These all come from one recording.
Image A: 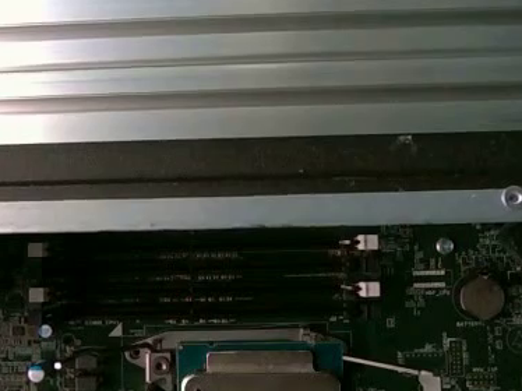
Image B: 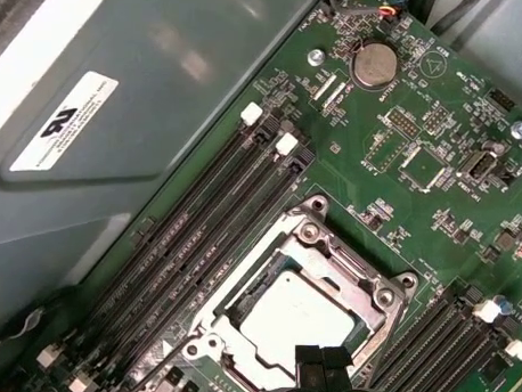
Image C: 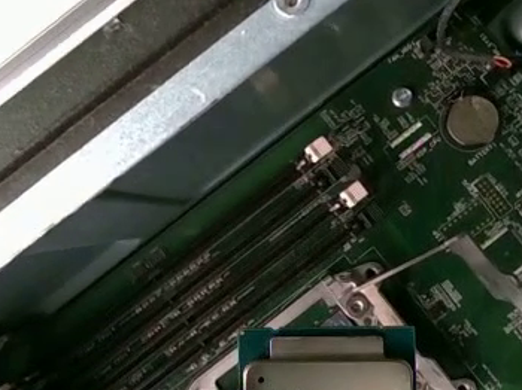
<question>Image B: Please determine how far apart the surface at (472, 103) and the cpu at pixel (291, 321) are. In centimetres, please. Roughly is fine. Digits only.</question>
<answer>13</answer>
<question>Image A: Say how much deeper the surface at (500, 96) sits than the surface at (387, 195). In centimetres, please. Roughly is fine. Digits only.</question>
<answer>18</answer>
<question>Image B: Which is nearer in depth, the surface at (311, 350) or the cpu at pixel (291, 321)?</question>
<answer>surface at (311, 350)</answer>
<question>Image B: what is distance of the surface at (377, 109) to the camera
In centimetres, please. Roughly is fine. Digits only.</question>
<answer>21</answer>
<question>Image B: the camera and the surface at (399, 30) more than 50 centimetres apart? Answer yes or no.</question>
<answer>No.</answer>
